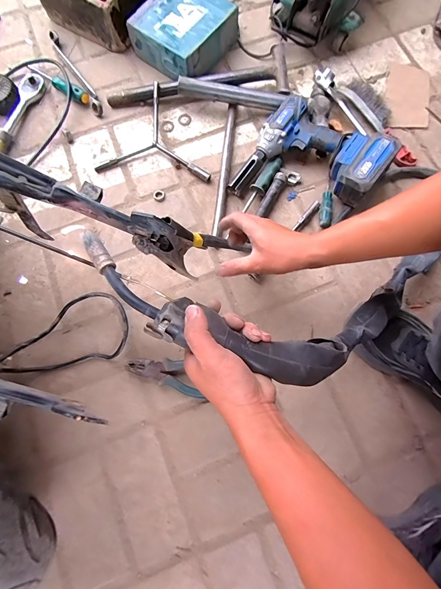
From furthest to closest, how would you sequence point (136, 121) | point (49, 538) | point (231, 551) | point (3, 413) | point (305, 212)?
point (136, 121) → point (305, 212) → point (231, 551) → point (49, 538) → point (3, 413)

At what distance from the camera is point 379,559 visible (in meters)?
0.22

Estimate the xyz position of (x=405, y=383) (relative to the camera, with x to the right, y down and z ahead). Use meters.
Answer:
(0.313, 0.150, 0.524)

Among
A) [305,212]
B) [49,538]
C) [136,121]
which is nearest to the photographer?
[49,538]

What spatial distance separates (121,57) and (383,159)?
61.5cm

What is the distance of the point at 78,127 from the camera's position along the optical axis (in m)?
0.65

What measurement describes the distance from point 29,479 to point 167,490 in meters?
0.22

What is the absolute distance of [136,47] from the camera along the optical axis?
673 mm

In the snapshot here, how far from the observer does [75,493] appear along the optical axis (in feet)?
1.61

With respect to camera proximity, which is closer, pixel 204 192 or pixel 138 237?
pixel 138 237

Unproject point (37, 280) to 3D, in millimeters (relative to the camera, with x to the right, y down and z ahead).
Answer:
(-343, -27, 580)

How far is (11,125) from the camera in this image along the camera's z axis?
65.3 centimetres

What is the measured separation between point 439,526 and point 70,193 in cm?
60.3

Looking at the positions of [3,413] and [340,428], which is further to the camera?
[340,428]

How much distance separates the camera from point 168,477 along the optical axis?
0.49 metres

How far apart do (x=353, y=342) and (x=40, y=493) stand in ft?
1.74

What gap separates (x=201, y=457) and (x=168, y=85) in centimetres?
72.4

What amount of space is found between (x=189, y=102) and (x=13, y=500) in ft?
2.38

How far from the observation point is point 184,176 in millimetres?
629

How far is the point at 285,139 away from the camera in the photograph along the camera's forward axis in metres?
0.59

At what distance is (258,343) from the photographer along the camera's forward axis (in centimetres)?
31.6

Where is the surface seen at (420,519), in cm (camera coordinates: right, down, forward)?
(28.0, 31.4, 43.2)

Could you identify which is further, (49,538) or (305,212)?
(305,212)
